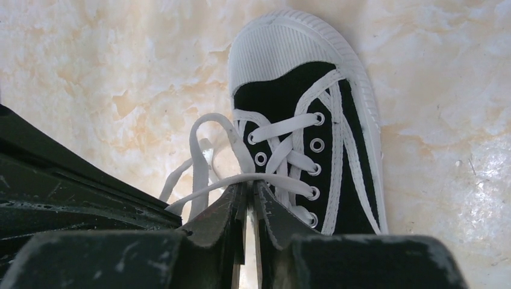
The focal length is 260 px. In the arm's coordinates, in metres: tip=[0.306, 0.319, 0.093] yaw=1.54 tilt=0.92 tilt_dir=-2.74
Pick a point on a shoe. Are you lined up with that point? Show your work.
Shoe: pixel (305, 111)
Where the gripper would land if lowered vertically: (248, 182)
Gap right in the image ~ 0.025 m
Gap up in the image ~ 0.041 m
Image right, in the arm's axes = (cos(yaw), sin(yaw)) = (cos(1.54), sin(1.54)) = (0.031, 1.000)
Image up, in the arm's axes = (-sin(yaw), cos(yaw)) = (-1.000, 0.031)
Move = gap right * image right + gap up * image up = 0.025 * (0.031, 1.000) + 0.041 * (-1.000, 0.031) = (-0.040, 0.026) m
Goal = tip + move = (0.306, 0.319) + (-0.040, 0.026) = (0.266, 0.345) m
Length of the move = sqrt((-0.040)**2 + 0.026**2) = 0.048 m
Lined up (within 0.02 m)? 0.048 >= 0.02, so no
